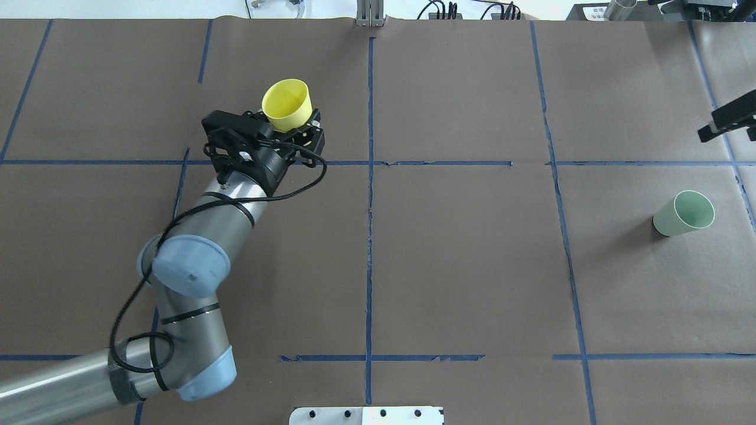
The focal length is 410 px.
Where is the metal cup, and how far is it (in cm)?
(617, 10), 107.4 cm
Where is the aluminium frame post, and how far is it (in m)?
(370, 13), 0.990 m
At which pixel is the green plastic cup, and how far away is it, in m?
(690, 210), 0.821 m
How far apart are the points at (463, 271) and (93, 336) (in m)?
0.707
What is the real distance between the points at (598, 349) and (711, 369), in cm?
20.9
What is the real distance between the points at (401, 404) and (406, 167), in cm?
46.6
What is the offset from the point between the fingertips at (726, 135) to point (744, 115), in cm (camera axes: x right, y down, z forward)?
-5.3, -0.9, -9.2
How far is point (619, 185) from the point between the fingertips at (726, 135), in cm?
27.3
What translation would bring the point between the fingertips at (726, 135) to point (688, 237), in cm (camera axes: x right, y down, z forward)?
10.2, 16.7, 21.3
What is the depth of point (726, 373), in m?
0.757
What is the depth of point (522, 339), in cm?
76.9
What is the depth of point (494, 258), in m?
0.824
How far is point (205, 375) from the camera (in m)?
0.531
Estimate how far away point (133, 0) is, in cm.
119.7
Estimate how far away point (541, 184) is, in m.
0.885
